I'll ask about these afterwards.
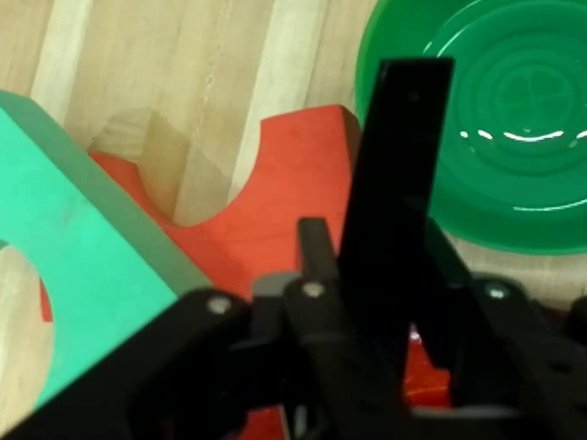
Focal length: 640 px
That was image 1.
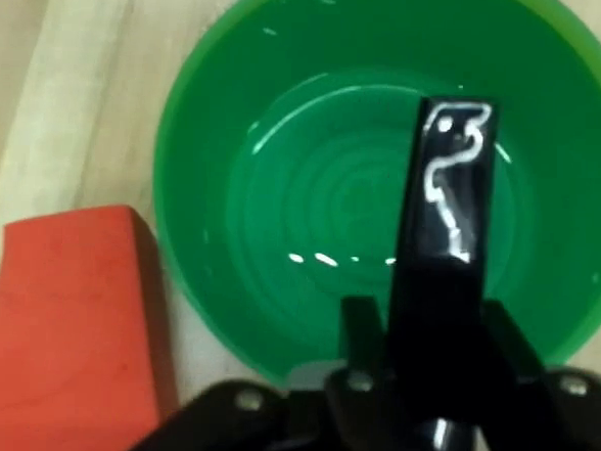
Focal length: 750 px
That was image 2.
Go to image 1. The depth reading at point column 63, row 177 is 243 millimeters.
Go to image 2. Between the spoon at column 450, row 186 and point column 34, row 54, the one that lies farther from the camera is point column 34, row 54.
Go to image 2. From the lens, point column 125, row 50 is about 256 millimeters away.
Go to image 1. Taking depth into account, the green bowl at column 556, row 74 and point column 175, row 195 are 178 millimeters apart.
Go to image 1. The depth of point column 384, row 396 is 90 millimeters.
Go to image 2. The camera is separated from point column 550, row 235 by 211 millimeters.
